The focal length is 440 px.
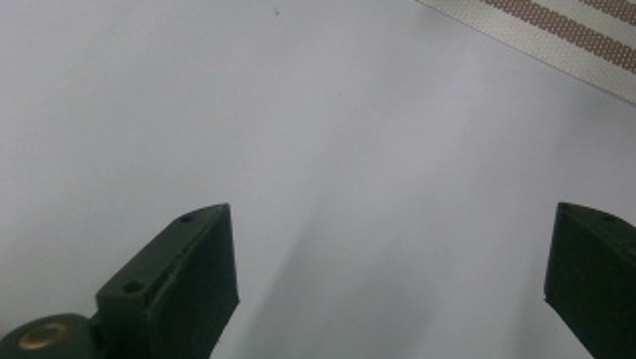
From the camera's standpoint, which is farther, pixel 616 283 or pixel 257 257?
pixel 257 257

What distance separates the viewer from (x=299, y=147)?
0.152m

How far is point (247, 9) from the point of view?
6.85 inches

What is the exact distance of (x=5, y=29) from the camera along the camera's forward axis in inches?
6.72

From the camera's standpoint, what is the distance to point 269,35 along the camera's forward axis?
0.169 meters

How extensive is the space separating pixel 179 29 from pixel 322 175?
3.15 inches

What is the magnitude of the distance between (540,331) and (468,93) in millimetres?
86

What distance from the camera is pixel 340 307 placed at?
0.131 m

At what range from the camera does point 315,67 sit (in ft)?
0.538

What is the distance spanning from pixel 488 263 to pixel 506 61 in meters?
0.080

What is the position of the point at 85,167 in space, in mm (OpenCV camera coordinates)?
(-76, -4, 149)

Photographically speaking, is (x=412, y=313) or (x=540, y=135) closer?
(x=412, y=313)

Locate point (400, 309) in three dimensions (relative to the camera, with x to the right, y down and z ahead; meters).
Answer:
(0.025, 0.040, 0.130)

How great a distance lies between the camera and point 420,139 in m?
0.152

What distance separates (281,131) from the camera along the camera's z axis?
154 millimetres

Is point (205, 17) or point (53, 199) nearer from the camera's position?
point (53, 199)

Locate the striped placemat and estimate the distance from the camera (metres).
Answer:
[624, 43], 0.168 metres

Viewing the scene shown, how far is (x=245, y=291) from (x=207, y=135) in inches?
2.19
